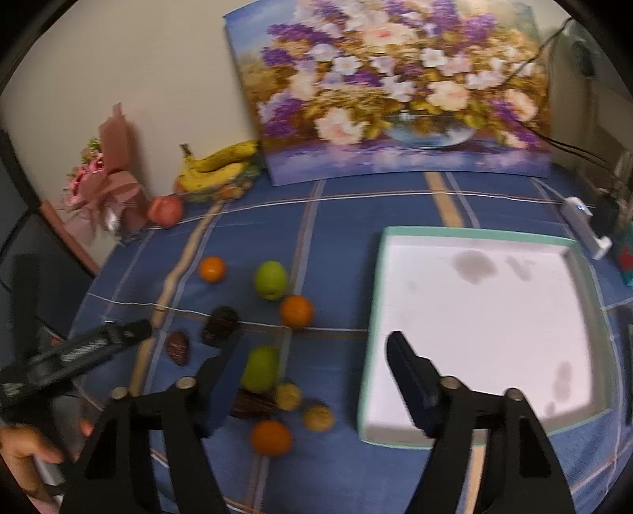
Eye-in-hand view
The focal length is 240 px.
> Is the claim 'the big green fruit at (x=271, y=279) is nearer the camera than the orange at (x=271, y=439)' true? Format: JSON
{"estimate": "no"}
> If the picture loses rows of pixels from its bottom, does the big green fruit at (x=271, y=279) outlast the flower painting? Format: JSON
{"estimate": "no"}
> If you rotated this photo by 180 degrees, would the orange at (x=271, y=439) be the higher of the two, compared with the flower painting? Format: JSON
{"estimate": "yes"}
